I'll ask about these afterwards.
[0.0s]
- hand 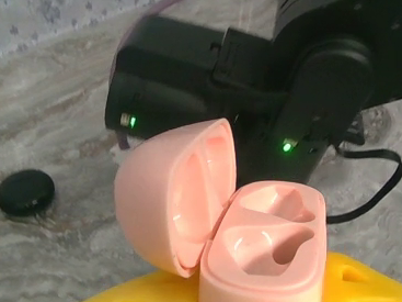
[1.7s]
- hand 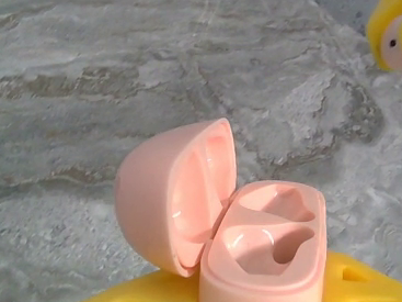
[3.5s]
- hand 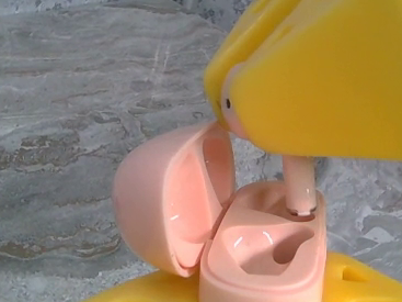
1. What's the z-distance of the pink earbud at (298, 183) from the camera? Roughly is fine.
about 8 cm
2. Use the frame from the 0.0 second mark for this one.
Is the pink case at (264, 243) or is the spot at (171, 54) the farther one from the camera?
the spot at (171, 54)
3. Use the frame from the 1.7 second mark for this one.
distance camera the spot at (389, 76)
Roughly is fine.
about 55 cm
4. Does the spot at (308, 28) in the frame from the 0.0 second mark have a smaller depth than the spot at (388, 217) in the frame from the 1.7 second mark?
yes
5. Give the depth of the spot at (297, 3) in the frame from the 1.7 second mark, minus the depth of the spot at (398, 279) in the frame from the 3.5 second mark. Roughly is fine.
24 cm
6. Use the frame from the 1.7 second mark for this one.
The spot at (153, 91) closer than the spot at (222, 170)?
no
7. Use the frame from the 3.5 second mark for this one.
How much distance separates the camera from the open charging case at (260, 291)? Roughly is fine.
about 6 cm
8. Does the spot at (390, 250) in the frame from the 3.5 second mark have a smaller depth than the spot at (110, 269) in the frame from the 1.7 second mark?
no
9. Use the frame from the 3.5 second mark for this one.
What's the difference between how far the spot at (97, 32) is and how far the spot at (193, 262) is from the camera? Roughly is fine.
about 52 cm
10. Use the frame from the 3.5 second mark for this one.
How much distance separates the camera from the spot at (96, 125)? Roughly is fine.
about 44 cm
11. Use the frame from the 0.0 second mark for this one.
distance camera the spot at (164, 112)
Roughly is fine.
about 22 cm
